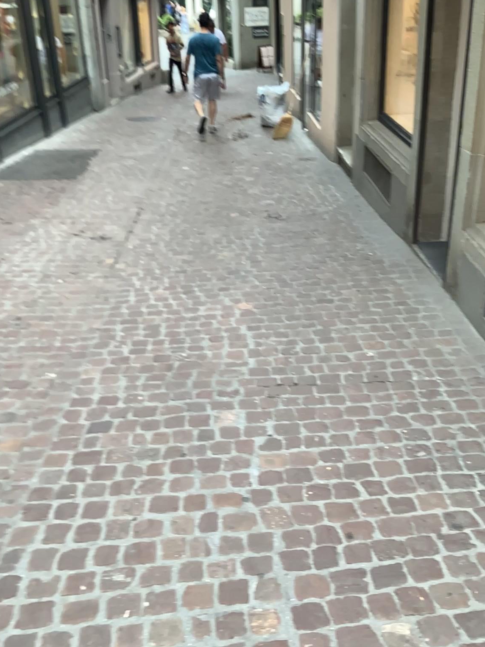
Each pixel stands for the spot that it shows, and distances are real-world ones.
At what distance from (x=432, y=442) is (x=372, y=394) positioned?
43cm

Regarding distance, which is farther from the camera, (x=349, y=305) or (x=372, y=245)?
(x=372, y=245)

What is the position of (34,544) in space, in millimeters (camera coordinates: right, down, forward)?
(-679, 723, 2250)

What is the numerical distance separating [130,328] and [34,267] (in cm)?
140

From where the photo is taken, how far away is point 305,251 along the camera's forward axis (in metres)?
4.92

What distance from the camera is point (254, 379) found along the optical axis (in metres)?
3.22

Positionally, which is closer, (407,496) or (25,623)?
(25,623)

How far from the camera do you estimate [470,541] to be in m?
2.13

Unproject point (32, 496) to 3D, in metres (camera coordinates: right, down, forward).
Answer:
(-0.76, 0.63, 2.48)

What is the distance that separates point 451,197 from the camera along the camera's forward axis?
4394 mm

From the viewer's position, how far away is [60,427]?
2.92m

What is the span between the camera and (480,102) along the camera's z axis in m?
3.45

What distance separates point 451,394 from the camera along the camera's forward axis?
2969mm

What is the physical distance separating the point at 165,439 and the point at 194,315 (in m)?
1.30

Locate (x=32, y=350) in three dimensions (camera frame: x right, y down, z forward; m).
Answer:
(-1.13, 0.14, 3.66)

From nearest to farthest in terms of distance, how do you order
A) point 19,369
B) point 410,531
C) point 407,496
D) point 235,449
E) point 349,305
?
point 410,531
point 407,496
point 235,449
point 19,369
point 349,305

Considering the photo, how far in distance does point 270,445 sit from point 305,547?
587 mm

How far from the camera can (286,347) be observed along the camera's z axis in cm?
351

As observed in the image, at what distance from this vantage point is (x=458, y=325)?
3635mm

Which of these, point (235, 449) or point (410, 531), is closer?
point (410, 531)

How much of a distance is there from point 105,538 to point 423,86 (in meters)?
3.59

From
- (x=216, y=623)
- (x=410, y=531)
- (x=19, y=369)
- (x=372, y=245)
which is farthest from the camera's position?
(x=372, y=245)

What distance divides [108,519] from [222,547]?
428 millimetres
